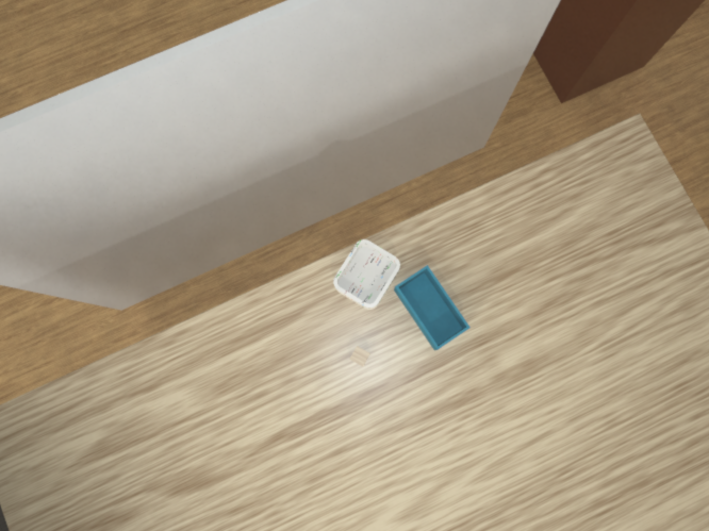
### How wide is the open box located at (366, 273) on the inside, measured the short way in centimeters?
~7.9 centimeters.

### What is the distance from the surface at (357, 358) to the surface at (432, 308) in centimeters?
~16.8 centimeters.

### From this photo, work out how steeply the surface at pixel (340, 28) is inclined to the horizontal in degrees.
~90°.

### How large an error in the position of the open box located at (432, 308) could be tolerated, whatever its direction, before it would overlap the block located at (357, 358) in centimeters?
~10.1 centimeters.

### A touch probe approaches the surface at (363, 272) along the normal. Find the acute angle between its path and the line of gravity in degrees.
~0°.

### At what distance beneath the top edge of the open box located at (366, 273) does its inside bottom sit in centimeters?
~3.1 centimeters.

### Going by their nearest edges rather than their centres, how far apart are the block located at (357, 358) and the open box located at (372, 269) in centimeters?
~7.0 centimeters.

